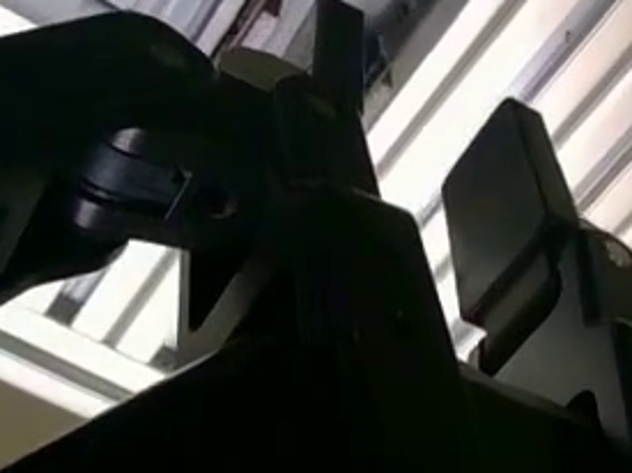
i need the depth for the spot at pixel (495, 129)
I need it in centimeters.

14.6 cm.

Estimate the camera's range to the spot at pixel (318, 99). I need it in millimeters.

116 mm.

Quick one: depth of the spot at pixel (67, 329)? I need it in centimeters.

32.6 cm.

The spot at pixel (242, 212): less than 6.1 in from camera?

Yes.

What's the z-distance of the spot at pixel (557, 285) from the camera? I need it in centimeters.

11.7 cm.

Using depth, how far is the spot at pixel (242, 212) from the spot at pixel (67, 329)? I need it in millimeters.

235 mm.

